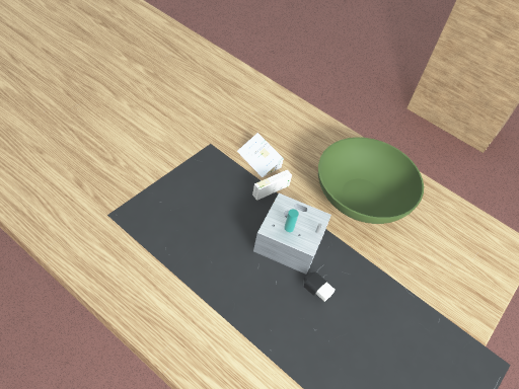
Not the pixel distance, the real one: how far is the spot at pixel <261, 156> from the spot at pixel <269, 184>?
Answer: 8.6 cm
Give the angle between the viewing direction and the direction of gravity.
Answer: 40°
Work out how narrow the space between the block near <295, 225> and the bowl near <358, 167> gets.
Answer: 2.6 cm
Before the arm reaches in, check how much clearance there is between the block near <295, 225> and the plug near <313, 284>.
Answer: 0.6 cm
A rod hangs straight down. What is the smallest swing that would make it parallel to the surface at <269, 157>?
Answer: 61°
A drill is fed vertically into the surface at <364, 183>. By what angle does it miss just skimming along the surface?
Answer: 89°
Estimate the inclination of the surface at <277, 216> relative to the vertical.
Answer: 90°
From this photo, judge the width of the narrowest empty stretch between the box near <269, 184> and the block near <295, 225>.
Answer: 3.6 cm
